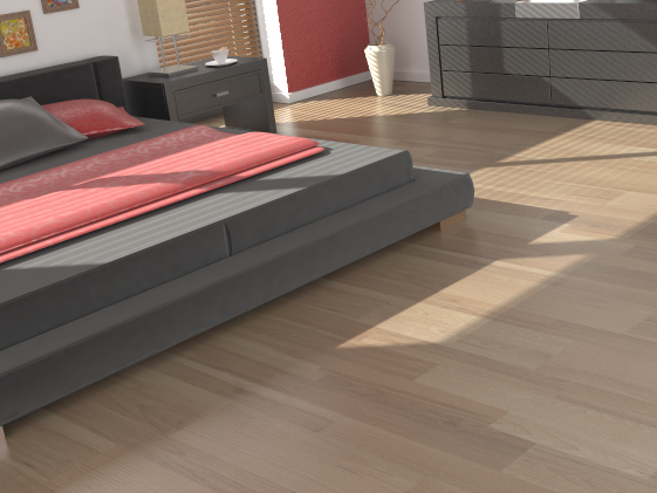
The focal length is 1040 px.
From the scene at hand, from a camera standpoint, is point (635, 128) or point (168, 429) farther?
point (635, 128)

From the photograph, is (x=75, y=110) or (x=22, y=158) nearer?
(x=22, y=158)

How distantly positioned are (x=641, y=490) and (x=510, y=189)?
7.59 feet

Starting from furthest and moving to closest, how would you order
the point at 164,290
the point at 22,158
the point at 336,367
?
the point at 22,158 → the point at 164,290 → the point at 336,367

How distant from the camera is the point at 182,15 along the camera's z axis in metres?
5.55

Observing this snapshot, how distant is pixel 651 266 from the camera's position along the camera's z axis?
3378 millimetres

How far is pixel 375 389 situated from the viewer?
281cm

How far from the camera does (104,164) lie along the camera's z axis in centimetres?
417

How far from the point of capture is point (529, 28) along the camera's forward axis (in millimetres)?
5500

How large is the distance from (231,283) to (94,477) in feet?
2.78

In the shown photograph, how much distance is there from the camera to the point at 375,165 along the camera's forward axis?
12.6ft

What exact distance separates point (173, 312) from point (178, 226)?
1.22ft

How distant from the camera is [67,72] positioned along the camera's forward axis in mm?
5270

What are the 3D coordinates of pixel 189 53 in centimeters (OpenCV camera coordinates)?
(-84, -117, 633)

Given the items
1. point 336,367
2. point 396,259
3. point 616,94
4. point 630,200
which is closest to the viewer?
point 336,367

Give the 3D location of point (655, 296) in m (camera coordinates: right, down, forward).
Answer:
(1.01, 0.16, 3.14)

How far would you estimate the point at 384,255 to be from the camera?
12.4 feet

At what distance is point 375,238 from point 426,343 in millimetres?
717

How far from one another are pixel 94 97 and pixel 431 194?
227cm

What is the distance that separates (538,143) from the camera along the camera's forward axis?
505 centimetres

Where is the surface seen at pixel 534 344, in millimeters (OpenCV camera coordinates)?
(589, 282, 2938)

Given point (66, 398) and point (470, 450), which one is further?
point (66, 398)

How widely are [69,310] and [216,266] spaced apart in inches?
19.7
